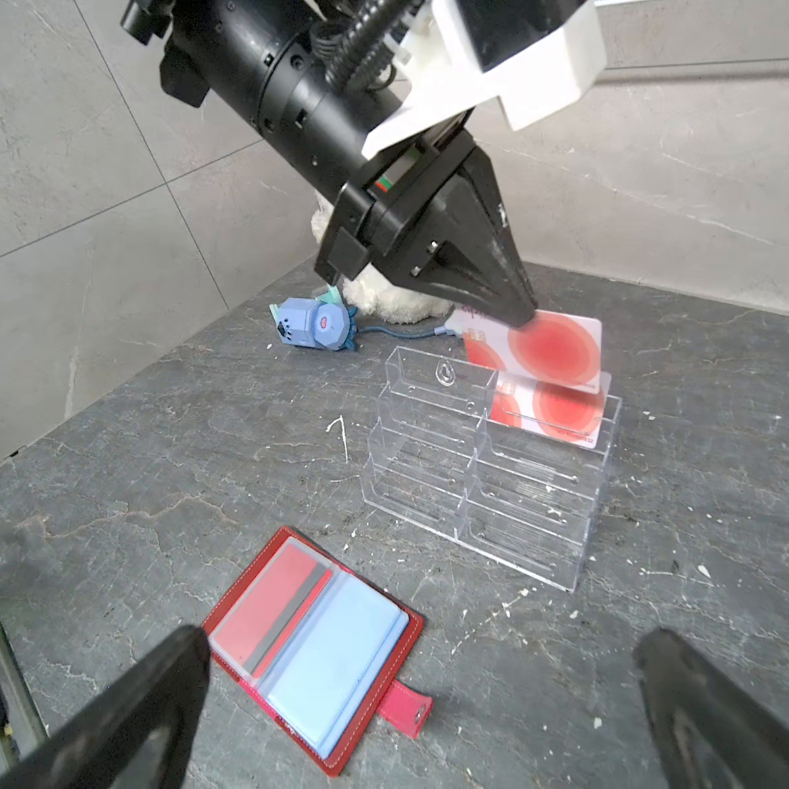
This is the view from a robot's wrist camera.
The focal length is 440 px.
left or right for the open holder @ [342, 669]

left

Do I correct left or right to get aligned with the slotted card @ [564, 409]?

right

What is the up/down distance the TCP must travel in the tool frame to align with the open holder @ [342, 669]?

down by 217 mm

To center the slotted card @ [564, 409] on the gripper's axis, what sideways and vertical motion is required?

right by 110 mm, down by 76 mm

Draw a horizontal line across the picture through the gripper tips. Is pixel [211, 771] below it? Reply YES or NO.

YES

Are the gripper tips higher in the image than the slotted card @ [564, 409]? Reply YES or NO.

NO

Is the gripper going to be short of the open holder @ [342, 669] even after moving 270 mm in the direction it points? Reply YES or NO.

NO

